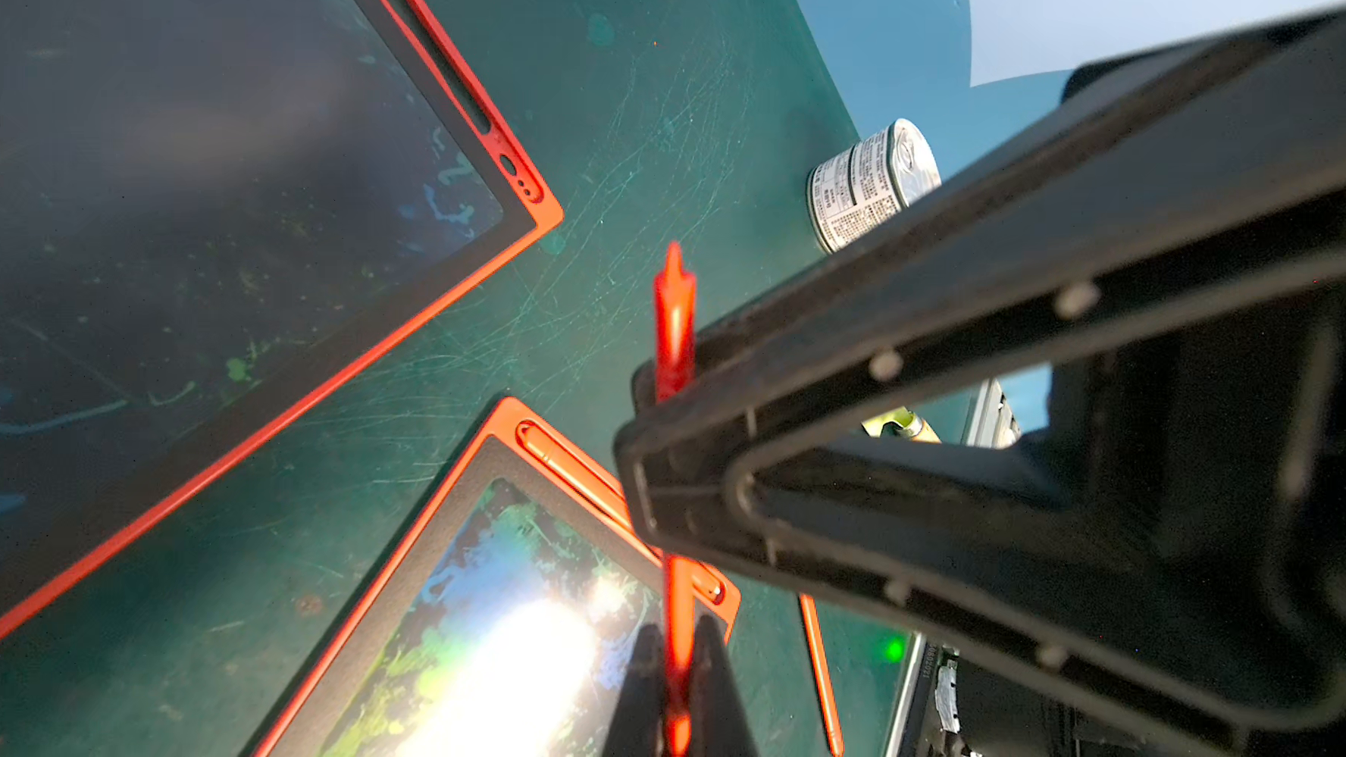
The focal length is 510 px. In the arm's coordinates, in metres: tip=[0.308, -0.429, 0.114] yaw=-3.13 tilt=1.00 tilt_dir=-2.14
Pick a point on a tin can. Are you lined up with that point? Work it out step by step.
Tin can: pixel (867, 183)
Going straight down, the gripper lands at: (480, 578)
Gap right in the image ≈ 0.194 m
Gap up in the image ≈ 0.197 m
Image right, in the arm's axes = (cos(yaw), sin(yaw)) = (cos(-3.13), sin(-3.13)) = (-1.000, -0.012)
Image up, in the arm's axes = (-sin(yaw), cos(yaw)) = (0.012, -1.000)
Move = gap right · image right + gap up · image up = 0.194 · (-1.000, -0.012) + 0.197 · (0.012, -1.000) = (-0.192, -0.199) m
Goal = tip + move = (0.308, -0.429) + (-0.192, -0.199) = (0.116, -0.628) m
Length of the move = √((-0.192)² + (-0.199)²) = 0.277 m
Lined up (within 0.02 m)? 0.277 ≥ 0.02, so no
